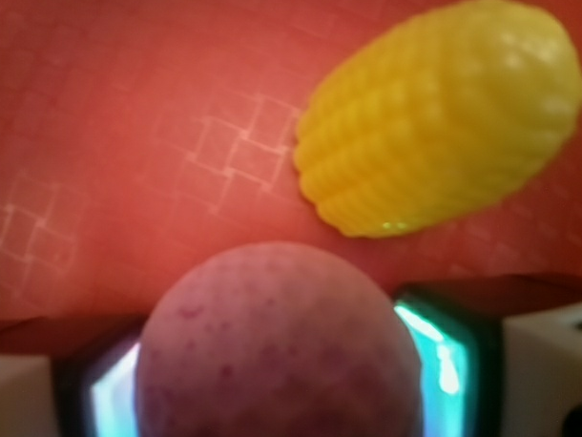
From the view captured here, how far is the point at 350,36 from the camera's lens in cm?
7.9

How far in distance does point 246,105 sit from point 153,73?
2.4 cm

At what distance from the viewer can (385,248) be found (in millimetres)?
77

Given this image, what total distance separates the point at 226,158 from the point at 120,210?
28mm

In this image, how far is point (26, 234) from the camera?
0.070 metres

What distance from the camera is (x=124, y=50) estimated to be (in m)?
0.074

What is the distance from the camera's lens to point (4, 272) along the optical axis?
6.9 centimetres

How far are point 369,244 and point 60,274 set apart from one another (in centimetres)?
7.5

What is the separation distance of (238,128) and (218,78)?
0.044 ft

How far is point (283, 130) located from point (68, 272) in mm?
62

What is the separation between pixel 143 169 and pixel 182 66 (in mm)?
27

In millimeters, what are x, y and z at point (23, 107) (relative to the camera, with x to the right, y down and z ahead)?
(-67, -28, 71)

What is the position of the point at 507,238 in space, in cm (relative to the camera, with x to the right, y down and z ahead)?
(5.5, 0.5, 8.0)

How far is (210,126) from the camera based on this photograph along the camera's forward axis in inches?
2.96

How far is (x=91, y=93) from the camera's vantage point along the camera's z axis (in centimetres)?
7.3

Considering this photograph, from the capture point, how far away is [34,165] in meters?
0.071

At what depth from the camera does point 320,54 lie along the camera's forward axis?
78 millimetres

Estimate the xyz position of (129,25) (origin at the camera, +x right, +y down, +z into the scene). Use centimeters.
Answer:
(-4.1, -4.9, 7.5)
